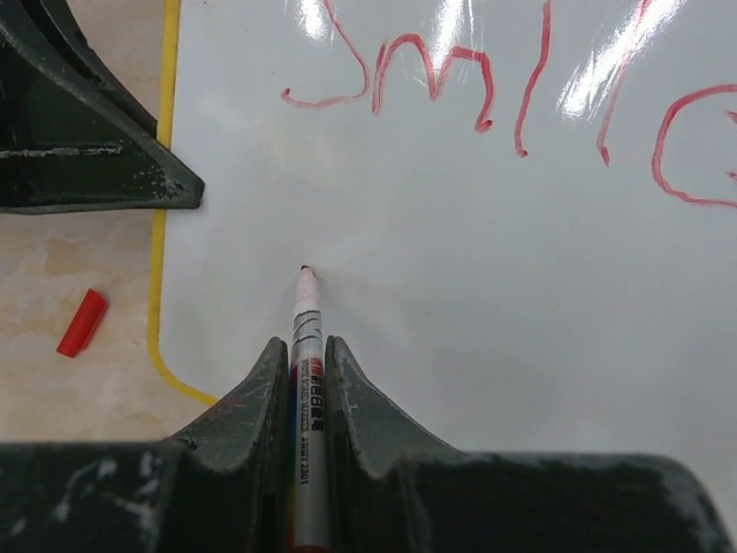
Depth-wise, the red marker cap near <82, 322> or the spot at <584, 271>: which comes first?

the spot at <584, 271>

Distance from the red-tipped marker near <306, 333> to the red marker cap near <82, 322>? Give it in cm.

21.4 cm

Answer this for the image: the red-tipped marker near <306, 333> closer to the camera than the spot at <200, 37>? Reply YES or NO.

YES

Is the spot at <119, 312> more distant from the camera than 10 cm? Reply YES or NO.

YES

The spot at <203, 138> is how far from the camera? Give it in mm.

204 mm

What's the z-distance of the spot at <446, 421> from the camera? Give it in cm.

23.3 cm

